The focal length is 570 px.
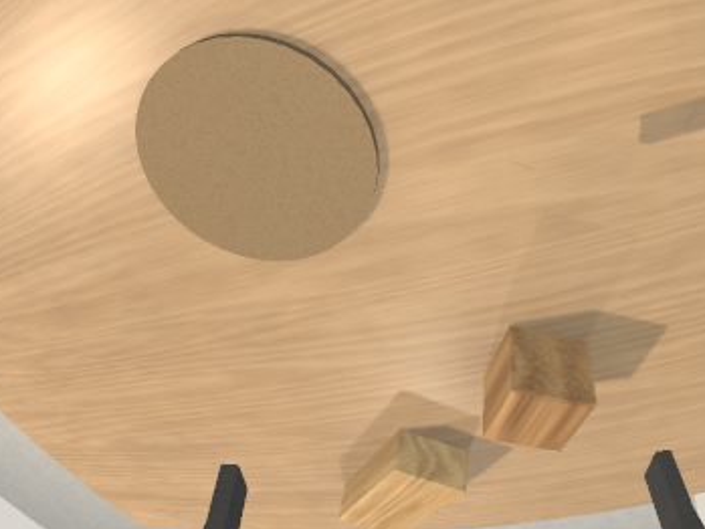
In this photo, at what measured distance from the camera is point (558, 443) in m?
0.24

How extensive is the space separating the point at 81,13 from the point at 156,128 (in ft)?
0.18

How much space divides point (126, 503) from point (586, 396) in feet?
1.55

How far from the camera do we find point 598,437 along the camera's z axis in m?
0.30

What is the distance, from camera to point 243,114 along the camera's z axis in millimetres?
201

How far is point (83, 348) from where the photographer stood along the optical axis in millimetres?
333

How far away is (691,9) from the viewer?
14.6 cm

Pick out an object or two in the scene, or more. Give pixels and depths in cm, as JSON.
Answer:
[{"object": "cube", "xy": [538, 390], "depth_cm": 22.3}, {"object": "coaster", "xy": [257, 146], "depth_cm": 20.9}, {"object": "block", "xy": [405, 483], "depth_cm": 30.9}]

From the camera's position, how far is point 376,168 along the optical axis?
206 mm

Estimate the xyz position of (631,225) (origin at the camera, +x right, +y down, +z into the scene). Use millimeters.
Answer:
(109, -15, 204)

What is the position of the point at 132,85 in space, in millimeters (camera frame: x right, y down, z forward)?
(-88, -69, 205)

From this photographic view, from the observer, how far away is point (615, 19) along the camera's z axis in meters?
0.16

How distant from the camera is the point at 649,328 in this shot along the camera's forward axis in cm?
23.7

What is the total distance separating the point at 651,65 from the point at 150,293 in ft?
0.82
